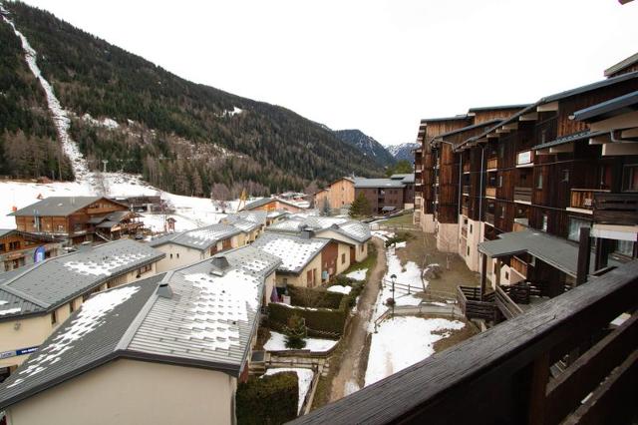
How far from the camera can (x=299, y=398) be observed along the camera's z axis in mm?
13445

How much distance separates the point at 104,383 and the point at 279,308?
11170 mm

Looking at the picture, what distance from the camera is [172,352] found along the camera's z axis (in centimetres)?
972

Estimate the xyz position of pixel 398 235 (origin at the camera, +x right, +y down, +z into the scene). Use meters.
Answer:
(9.55, 2.82, 39.06)

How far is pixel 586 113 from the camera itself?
449cm

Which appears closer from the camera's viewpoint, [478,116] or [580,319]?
[580,319]

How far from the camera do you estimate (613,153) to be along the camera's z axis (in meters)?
7.35

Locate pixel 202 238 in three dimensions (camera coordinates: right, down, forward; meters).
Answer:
(-11.54, 2.63, 32.22)

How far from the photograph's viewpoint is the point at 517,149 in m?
17.9

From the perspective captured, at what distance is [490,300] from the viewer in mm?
14055

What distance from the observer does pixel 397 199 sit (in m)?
70.3

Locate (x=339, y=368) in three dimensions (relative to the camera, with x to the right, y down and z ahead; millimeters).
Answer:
(974, 7438, 15453)

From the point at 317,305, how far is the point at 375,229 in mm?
27172

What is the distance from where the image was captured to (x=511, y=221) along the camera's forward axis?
18297 millimetres

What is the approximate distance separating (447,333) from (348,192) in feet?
205

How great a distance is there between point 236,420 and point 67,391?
5.38 m

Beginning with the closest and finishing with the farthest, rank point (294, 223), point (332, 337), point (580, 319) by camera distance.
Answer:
point (580, 319) < point (332, 337) < point (294, 223)

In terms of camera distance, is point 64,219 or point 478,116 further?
point 64,219

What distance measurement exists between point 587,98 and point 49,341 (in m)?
22.2

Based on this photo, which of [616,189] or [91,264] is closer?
[616,189]

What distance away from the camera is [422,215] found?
137 ft

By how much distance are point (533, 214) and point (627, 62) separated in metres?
7.06

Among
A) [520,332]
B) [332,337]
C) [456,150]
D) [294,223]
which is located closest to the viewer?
[520,332]
